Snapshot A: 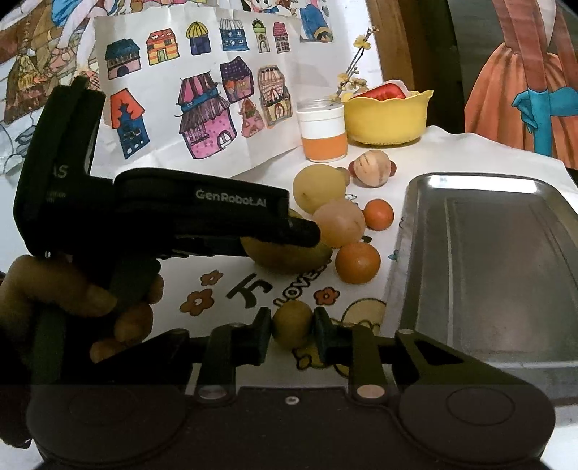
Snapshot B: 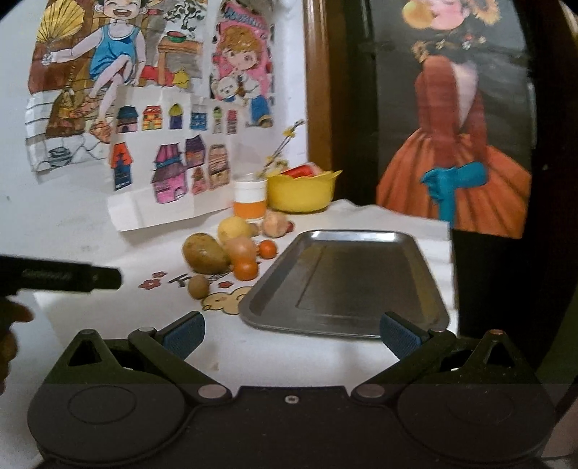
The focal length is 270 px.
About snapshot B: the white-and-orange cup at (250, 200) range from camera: 24.1 inches
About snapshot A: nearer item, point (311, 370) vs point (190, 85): point (311, 370)
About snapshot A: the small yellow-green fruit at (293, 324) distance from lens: 4.8 inches
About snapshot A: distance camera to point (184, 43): 9.6 inches
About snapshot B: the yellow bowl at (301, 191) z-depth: 25.0 inches
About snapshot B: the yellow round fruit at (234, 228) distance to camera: 16.7 inches
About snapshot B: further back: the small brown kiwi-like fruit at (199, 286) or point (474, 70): point (474, 70)
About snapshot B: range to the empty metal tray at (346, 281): 13.2 inches
